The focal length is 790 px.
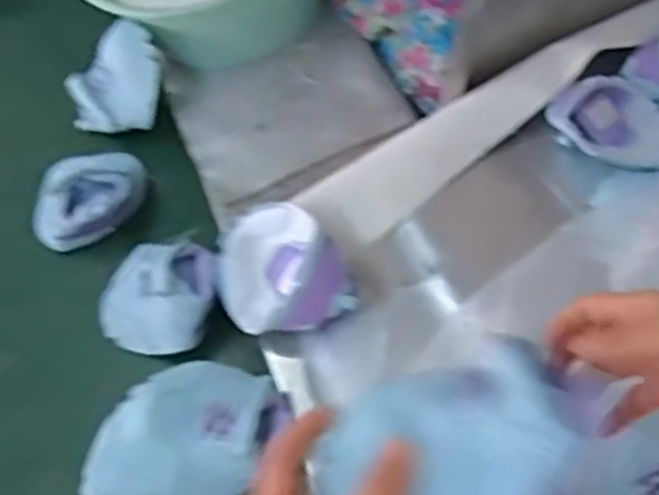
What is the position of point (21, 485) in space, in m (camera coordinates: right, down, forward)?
(-0.276, 0.220, 0.826)

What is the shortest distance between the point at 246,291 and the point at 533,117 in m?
0.352

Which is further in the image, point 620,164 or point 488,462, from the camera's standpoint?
point 620,164

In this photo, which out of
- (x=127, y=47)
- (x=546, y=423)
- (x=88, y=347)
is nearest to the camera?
(x=546, y=423)

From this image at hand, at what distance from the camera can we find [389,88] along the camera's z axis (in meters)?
0.974

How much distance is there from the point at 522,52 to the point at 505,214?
0.198m

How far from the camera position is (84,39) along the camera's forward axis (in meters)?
1.253

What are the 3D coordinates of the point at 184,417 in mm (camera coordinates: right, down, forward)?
(-118, 145, 728)

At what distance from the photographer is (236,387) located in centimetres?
74.3

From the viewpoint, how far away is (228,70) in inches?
40.22

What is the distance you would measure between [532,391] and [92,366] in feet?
1.974

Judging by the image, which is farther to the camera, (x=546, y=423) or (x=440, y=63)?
(x=440, y=63)

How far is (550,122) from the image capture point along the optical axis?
79.6 centimetres

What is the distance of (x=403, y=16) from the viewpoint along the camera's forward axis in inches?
36.42

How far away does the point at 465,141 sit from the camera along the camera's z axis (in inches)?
33.07

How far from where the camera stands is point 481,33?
2.759 ft

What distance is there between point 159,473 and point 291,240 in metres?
0.238

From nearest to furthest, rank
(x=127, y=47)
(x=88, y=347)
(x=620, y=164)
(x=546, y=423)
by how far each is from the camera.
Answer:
(x=546, y=423), (x=620, y=164), (x=88, y=347), (x=127, y=47)

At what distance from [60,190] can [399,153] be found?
378 millimetres

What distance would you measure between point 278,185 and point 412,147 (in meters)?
0.153

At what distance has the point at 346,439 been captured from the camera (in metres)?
0.410

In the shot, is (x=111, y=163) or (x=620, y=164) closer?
(x=620, y=164)

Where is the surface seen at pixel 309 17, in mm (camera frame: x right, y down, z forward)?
(-20, -289, 1010)
